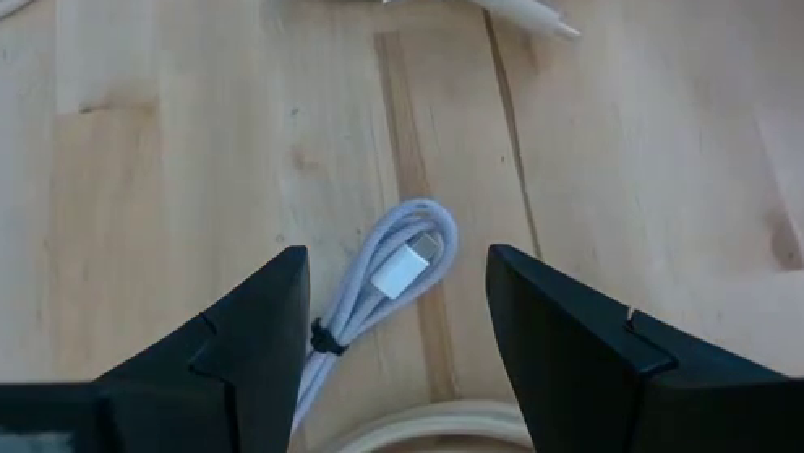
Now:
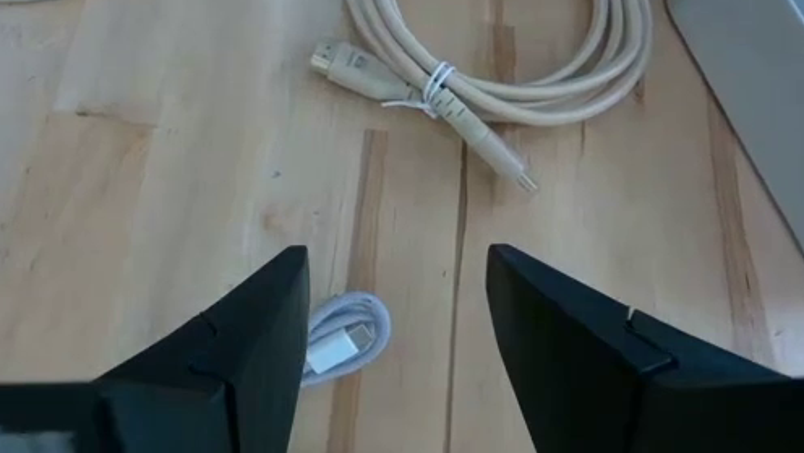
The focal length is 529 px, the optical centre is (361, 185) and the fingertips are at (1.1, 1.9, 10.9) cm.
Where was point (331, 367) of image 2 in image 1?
[406, 288]
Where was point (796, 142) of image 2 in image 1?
out of view
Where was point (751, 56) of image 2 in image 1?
out of view
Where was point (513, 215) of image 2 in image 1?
[561, 73]
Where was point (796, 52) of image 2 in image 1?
out of view
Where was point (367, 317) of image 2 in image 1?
[428, 225]
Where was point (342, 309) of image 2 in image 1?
[398, 223]
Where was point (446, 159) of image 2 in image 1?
[471, 37]
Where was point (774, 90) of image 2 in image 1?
out of view
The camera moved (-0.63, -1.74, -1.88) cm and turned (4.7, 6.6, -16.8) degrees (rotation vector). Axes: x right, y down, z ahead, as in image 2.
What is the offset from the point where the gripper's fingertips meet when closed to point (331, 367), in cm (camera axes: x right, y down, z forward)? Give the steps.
Same point in image 1: (406, 288)
Lens distortion: small
Corrected for the turn = (406, 288) rotated by (-4.7, -6.6, 16.8) degrees = (307, 333)
Disparity in y = 333 - 367 = -34 px
Pixels from centre = 333 - 185 = 148 px
Depth = (focal length · move down - pixels from centre · move ahead) / disparity = (529 · (-1.74) - 148 · (-1.88)) / (-34) = (-920.46 - (-278.24)) / (-34) = -642.22 / (-34) = 18.9 cm
Right of the camera = (x - centre x) · depth / focal length = (331 - 361) · 18.9 / 529 = -1.1 cm
Down from the camera = (y - centre y) · depth / focal length = (367 - 185) · 18.9 / 529 = 6.5 cm
From the fingertips = (right, down, depth) - fingertips = (-1.1, 6.5, 18.9) - (1.1, 1.9, 10.9) = (-2.2, 4.6, 8.0) cm
Between the fingers? no
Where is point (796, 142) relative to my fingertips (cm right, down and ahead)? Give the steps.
Same point in image 1: out of view, so can't triangulate
Depth by eye ≈ 22.0 cm
Right of the camera ≈ 18.4 cm
Down from the camera ≈ -1.8 cm
From the fingertips = (right, down, depth) - fingertips = (18.4, -1.8, 22.0) - (1.1, 1.9, 10.9) = (17.3, -3.7, 11.1) cm
Between the fingers? no
